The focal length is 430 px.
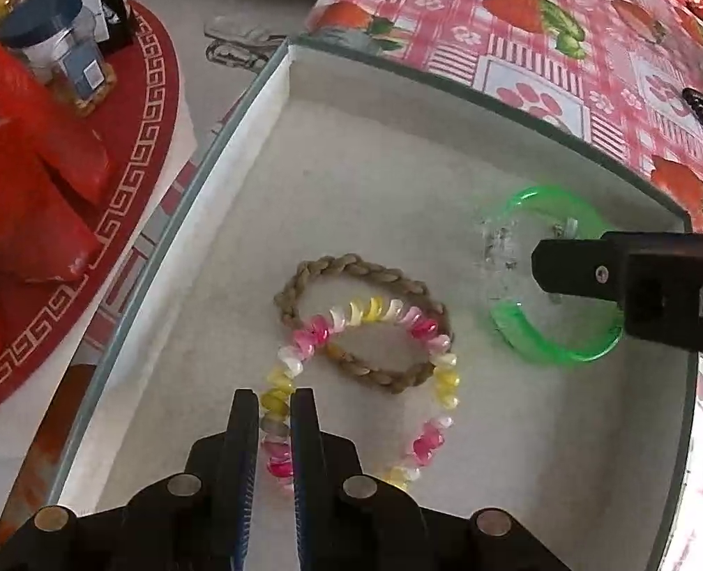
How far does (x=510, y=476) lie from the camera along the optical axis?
0.143m

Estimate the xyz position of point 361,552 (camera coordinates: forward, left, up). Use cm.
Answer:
(6.7, -0.4, -4.8)

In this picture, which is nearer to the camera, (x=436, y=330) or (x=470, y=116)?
(x=436, y=330)

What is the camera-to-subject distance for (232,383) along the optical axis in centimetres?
14.0

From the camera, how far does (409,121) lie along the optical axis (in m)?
0.181

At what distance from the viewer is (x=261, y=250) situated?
0.520 feet

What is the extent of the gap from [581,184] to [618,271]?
8.2cm

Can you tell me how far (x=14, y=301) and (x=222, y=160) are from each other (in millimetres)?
333

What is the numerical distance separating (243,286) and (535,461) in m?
0.130

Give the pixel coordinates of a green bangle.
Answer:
[552, 345]

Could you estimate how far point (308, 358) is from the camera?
0.145 m

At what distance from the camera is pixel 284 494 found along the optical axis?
12.9 centimetres

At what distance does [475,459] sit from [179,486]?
0.357ft

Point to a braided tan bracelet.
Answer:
[349, 265]

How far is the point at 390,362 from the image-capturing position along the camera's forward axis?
14.7 cm

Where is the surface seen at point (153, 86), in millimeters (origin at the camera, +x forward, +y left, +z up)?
(429, 224, 239)

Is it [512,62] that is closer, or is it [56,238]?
[512,62]

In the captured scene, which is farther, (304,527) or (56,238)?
(56,238)

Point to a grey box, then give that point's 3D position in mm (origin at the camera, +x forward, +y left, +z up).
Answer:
(342, 150), at (179, 3, 58)

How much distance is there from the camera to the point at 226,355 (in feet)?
0.471
